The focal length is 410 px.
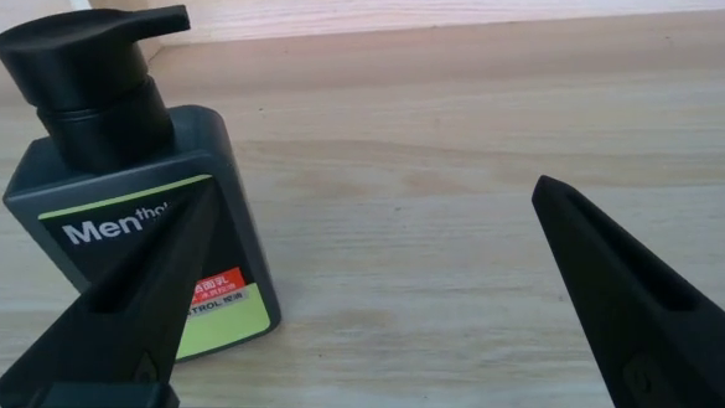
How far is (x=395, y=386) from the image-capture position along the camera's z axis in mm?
169

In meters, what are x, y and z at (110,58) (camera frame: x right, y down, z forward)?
(-0.063, -0.036, 0.098)

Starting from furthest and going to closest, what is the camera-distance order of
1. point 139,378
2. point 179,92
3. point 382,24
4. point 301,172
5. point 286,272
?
point 382,24 → point 179,92 → point 301,172 → point 286,272 → point 139,378

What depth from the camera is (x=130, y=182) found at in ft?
0.38

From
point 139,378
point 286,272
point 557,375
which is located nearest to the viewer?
point 139,378

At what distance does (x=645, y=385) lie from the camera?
7.6cm

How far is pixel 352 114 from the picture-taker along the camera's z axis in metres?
0.33

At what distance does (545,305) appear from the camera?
194 millimetres

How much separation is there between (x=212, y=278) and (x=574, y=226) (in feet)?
0.40

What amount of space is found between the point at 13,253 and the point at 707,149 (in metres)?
0.45

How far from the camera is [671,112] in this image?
1.022 ft

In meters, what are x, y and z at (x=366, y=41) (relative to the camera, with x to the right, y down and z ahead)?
(0.003, -0.179, 0.448)

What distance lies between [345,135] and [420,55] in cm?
15.6

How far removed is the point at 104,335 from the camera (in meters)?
0.07

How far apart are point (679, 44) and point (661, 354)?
44.8cm

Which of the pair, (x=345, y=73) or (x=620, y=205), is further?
(x=345, y=73)

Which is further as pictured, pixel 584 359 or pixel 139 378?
pixel 584 359

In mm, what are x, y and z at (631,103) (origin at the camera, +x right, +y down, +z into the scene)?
(210, -79, 323)

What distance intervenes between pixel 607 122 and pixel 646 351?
278 millimetres

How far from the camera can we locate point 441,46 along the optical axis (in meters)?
0.42

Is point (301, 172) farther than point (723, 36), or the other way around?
point (723, 36)

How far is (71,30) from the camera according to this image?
9.7cm

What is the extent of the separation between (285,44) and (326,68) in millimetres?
89
